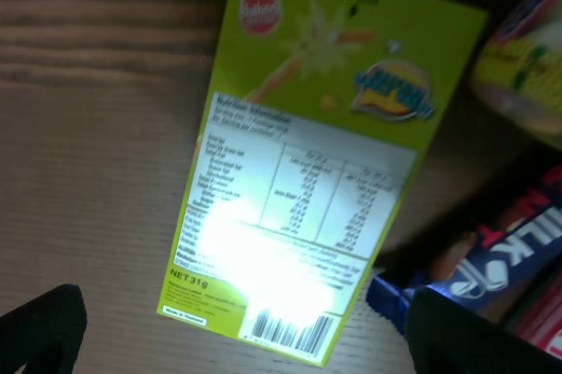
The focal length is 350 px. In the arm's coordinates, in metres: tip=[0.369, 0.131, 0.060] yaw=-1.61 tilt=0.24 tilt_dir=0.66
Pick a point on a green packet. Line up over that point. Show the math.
Green packet: at (341, 60)
Where the gripper would land: (257, 239)
Gap right in the image ~ 0.026 m
Gap up in the image ~ 0.065 m
Image right, in the arm's axes = (cos(yaw), sin(yaw)) = (cos(-1.61), sin(-1.61)) = (-0.039, -0.999)
Image up, in the arm's axes = (-sin(yaw), cos(yaw)) = (0.999, -0.039)
Move = gap right * image right + gap up * image up = 0.026 * (-0.039, -0.999) + 0.065 * (0.999, -0.039) = (0.064, -0.029) m
New position = tip + move = (0.369, 0.131) + (0.064, -0.029) = (0.433, 0.102) m
Length of the move = sqrt(0.064**2 + (-0.029)**2) = 0.070 m
Already lined up (within 0.02 m)? 0.070 >= 0.02, so no
